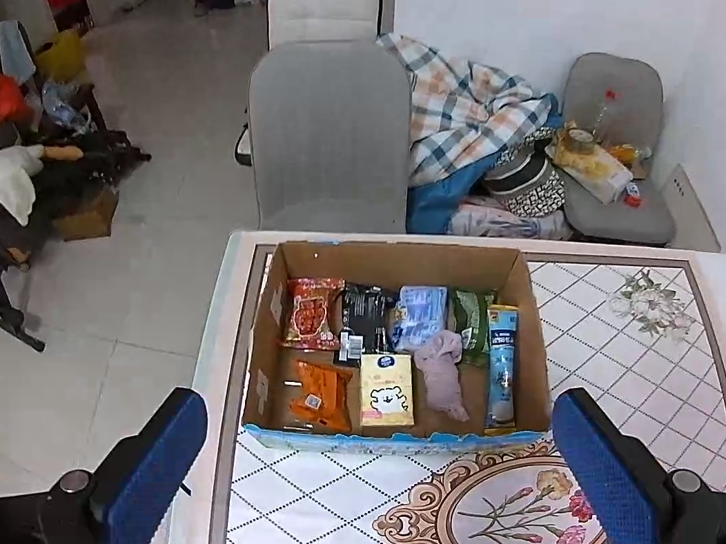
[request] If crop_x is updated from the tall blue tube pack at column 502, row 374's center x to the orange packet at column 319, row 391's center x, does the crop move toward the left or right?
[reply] Left
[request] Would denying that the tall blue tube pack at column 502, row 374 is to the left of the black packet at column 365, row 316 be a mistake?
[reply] No
